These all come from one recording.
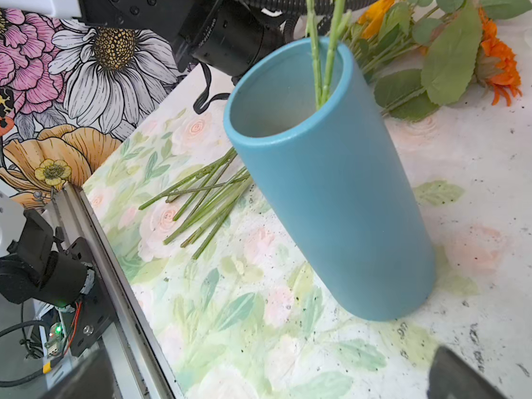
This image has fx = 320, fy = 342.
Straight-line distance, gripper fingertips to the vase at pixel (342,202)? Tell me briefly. approx 89 mm
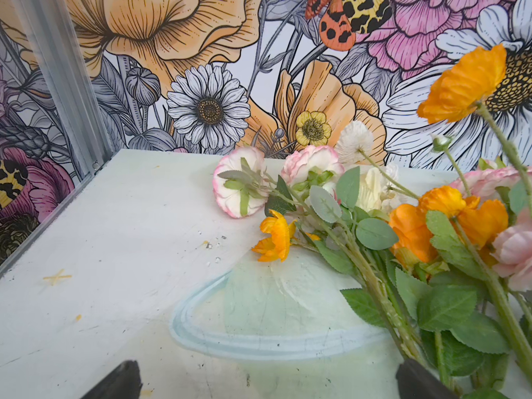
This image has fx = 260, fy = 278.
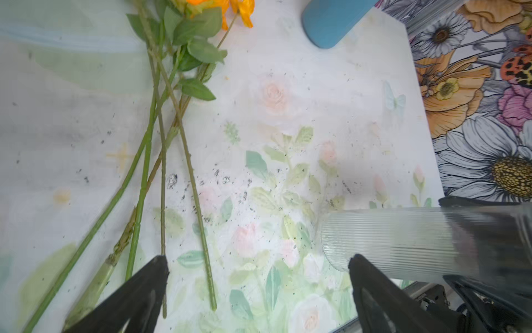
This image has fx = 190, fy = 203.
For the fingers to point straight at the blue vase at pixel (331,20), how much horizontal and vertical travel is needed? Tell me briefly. Approximately 143 mm to the right and 151 mm up.
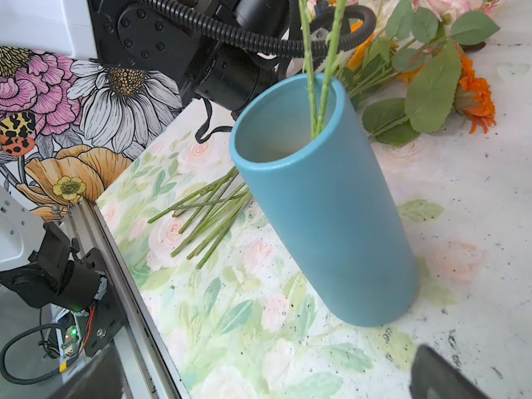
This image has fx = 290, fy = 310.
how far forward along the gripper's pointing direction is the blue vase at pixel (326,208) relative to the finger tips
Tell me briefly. 79 mm along the approach axis.
